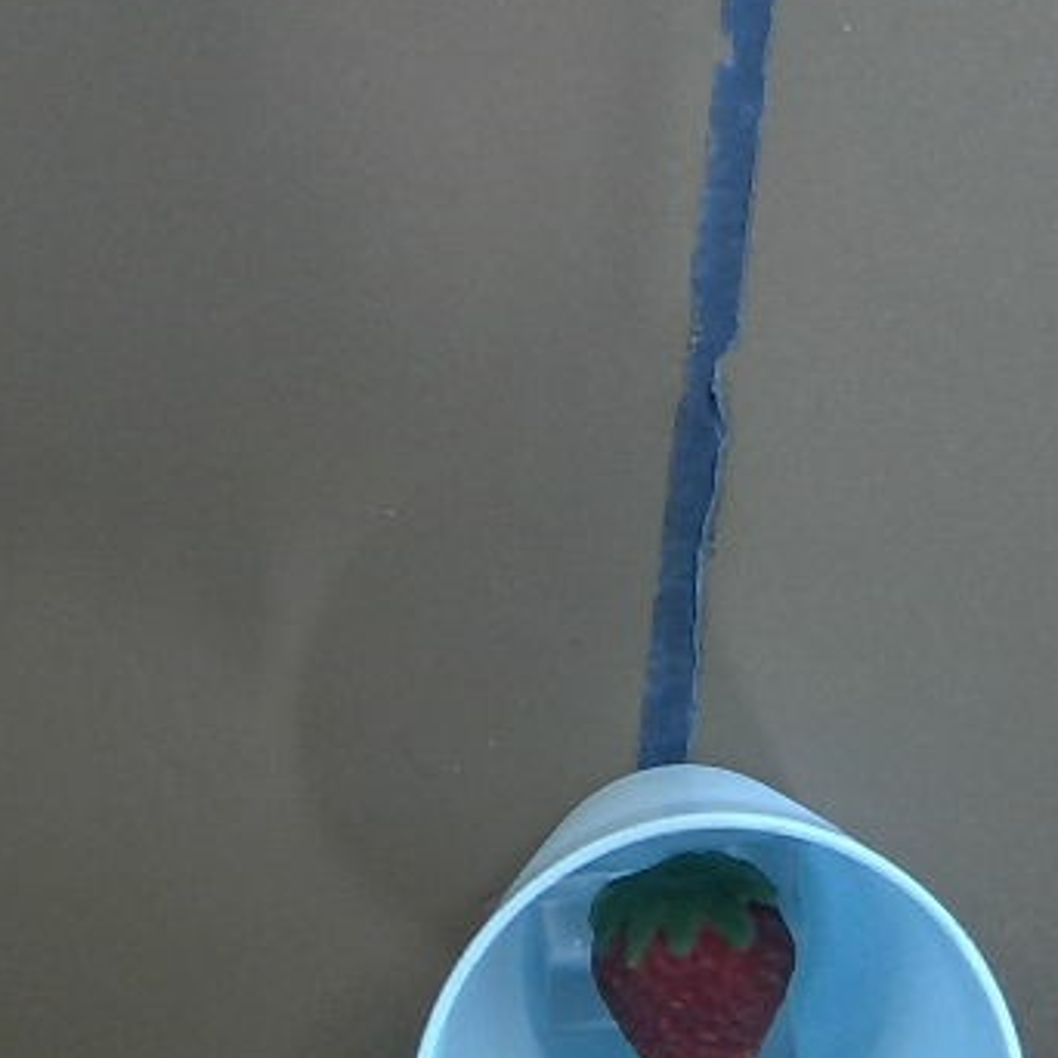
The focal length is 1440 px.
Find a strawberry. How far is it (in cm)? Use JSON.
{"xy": [694, 941], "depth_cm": 23.3}
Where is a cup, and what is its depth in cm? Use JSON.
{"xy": [842, 1050], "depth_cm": 23.5}
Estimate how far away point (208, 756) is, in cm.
25.6
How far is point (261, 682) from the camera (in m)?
0.257
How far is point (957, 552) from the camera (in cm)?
26.2
